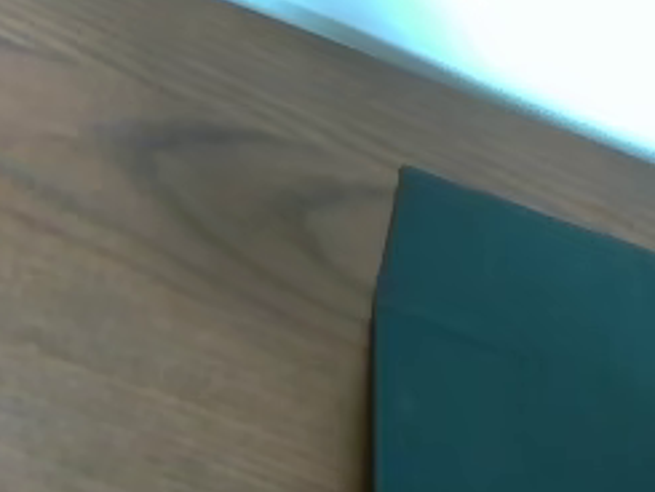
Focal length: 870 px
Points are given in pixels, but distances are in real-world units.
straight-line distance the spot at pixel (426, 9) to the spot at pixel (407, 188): 9.4 centimeters
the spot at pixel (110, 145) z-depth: 43.0 centimeters
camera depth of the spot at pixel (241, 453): 41.1 centimeters
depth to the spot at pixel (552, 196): 51.6 centimeters
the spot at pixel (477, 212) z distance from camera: 49.5 centimeters
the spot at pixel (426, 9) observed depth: 48.7 centimeters
